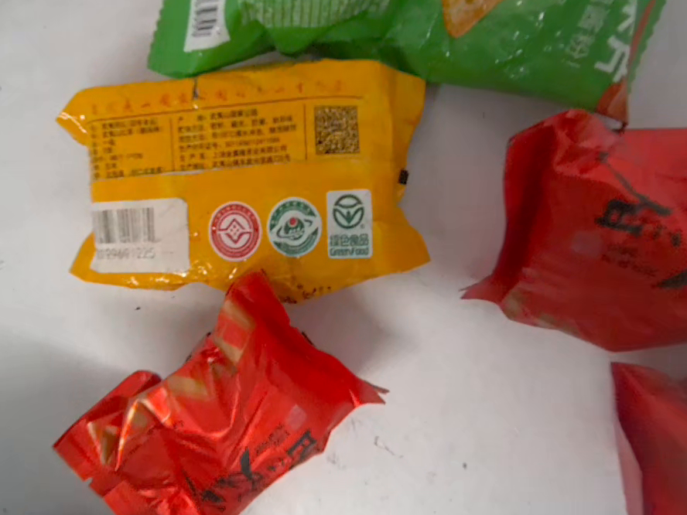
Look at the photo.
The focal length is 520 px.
How far into the scene is the yellow sachet at x=247, y=167, counting from the camera? [cm]
=> 14.4
What's the overall length of the yellow sachet at x=247, y=167? [cm]
=> 9.2
Roughly how far is the red sachet at x=665, y=234 from the yellow sachet at x=247, y=167 in the actual scene? [cm]
=> 9.9
Find the distance between the red sachet at x=665, y=234 and the camera. [cm]
=> 10.9
